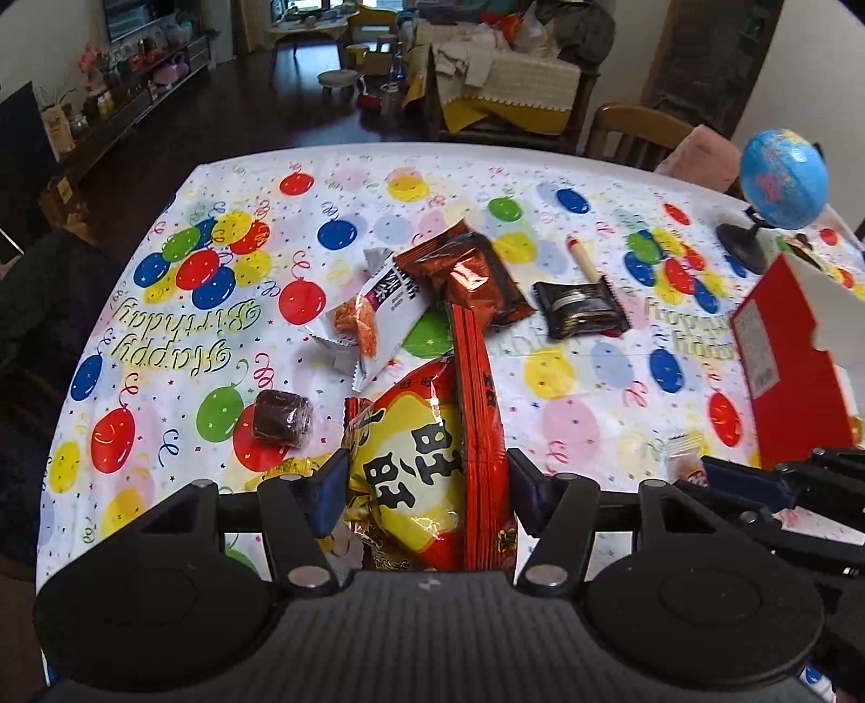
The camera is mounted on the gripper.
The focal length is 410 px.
At its longest, the small wrapper near (460, 262) measures roughly 10.2 cm.
Seen from the camera, the small wrapper near (460, 262) lies at a depth of 28.3 cm.
